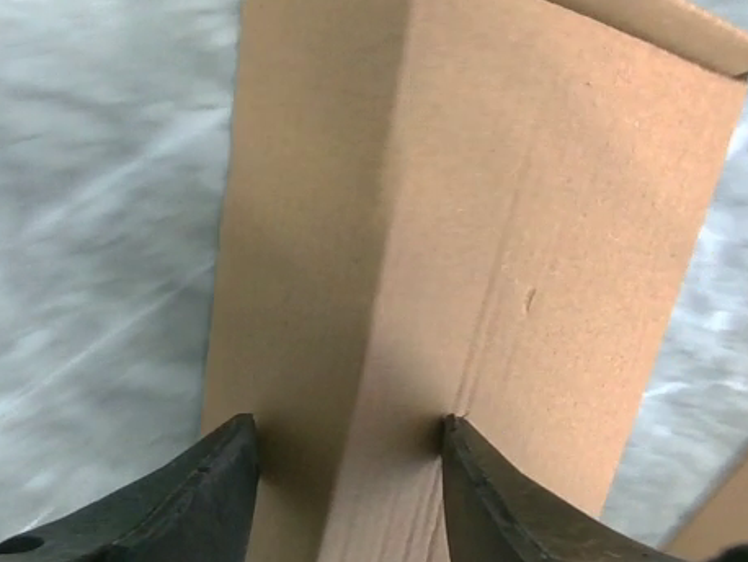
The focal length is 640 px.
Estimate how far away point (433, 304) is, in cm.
12.6
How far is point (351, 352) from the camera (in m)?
0.123
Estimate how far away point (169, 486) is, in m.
0.099
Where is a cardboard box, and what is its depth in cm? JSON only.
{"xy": [476, 167], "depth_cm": 12.0}
